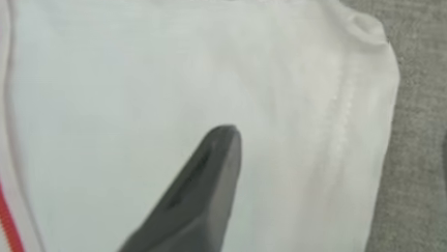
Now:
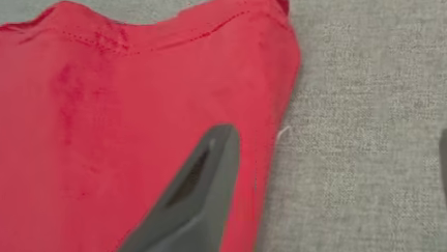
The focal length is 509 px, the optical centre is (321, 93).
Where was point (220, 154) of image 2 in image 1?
on the gripper
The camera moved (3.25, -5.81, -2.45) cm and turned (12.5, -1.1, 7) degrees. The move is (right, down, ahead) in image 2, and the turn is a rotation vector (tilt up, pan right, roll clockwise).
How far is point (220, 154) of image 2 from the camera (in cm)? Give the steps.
Same point in image 1: it moves with the camera, so can't triangulate
Depth ≈ 9.8 cm
